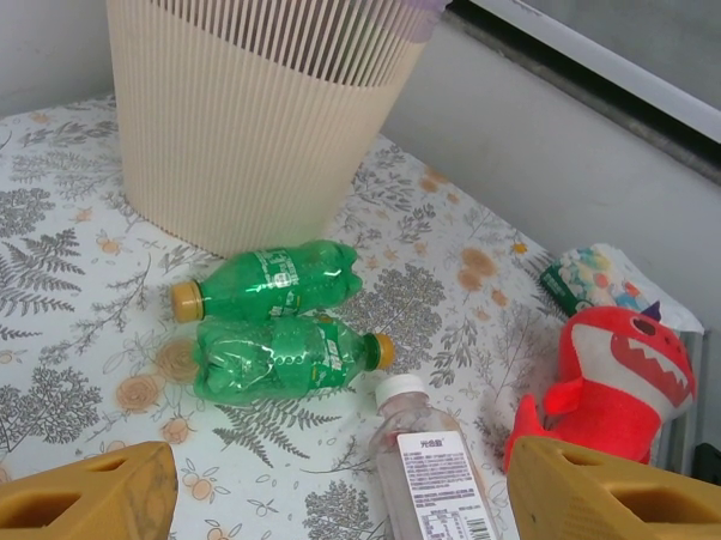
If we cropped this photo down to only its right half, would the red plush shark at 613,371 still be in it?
yes
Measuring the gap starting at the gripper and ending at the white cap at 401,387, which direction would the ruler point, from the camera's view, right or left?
right
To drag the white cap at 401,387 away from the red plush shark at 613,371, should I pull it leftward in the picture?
yes
